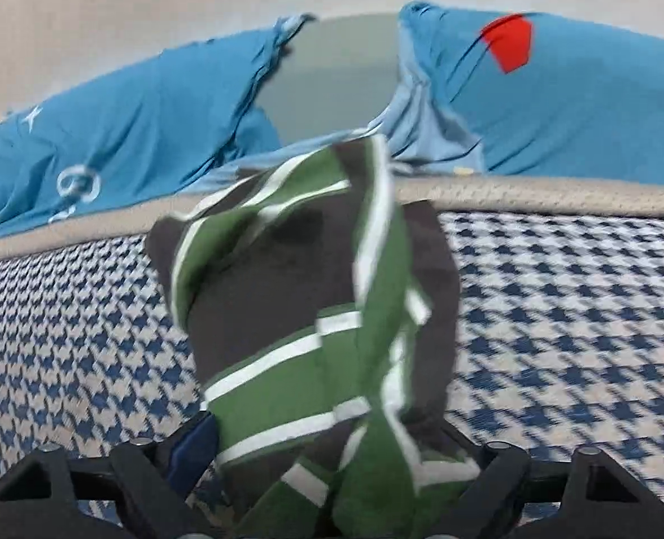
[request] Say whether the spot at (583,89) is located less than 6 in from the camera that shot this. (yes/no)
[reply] no
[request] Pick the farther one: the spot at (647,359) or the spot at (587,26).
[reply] spot at (587,26)
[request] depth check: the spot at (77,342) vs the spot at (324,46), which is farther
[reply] spot at (324,46)
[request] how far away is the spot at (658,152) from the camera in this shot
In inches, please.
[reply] 11.9
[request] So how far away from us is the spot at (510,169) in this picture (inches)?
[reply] 13.5
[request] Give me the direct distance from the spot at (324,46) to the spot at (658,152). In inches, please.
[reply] 12.9
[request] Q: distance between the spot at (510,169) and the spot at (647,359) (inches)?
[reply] 8.3
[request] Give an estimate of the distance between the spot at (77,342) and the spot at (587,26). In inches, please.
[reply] 20.6
